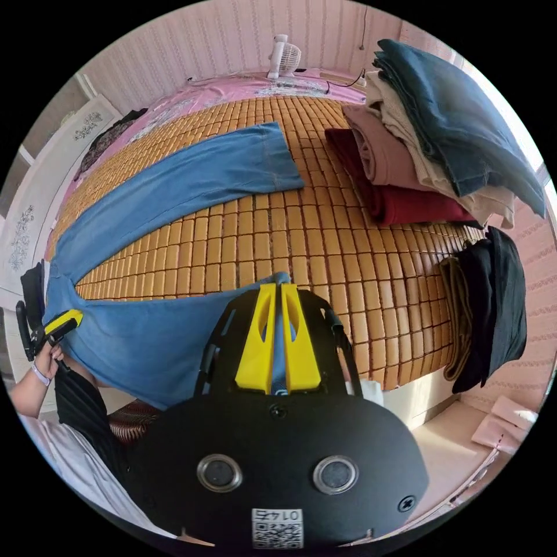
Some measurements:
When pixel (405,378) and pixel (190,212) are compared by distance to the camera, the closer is pixel (405,378).
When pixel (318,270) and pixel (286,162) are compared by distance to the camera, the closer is pixel (318,270).
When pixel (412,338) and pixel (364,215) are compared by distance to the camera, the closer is pixel (412,338).
